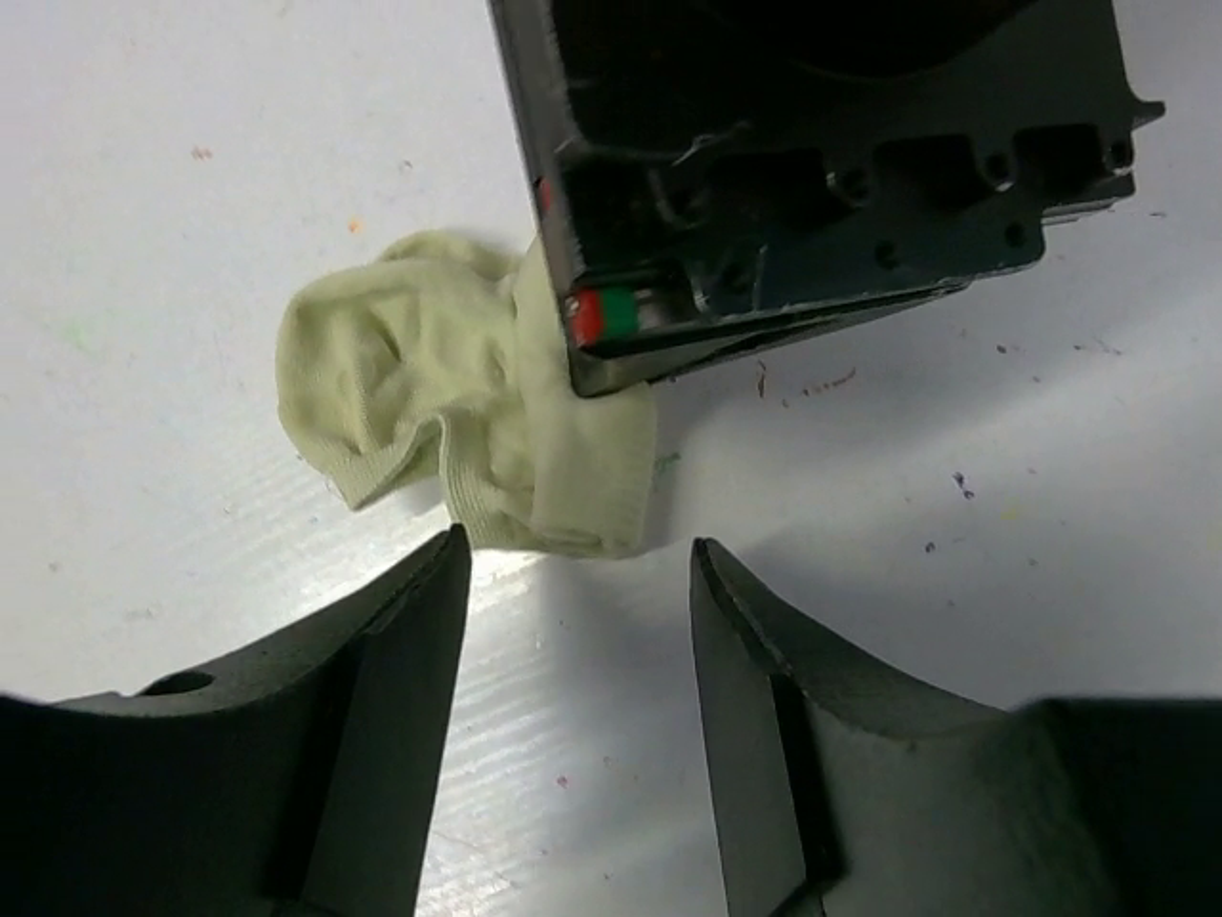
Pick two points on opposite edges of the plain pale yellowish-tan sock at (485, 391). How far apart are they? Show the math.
Real size ≈ 9.2 cm
Edges: (276, 375), (653, 405)
Size in the image = sqrt((653 - 276)^2 + (405 - 375)^2) = 378 px
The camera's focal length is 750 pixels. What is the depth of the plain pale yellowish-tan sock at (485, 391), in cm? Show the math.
Depth = focal length * real size / size in the image = 750 * 9.2 / 378 = 18.3 cm
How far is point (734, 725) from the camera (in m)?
0.097
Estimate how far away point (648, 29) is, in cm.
7.0
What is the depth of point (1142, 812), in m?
0.030
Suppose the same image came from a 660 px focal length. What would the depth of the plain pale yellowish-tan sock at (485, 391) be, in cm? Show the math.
Depth = focal length * real size / size in the image = 660 * 9.2 / 378 = 16.1 cm
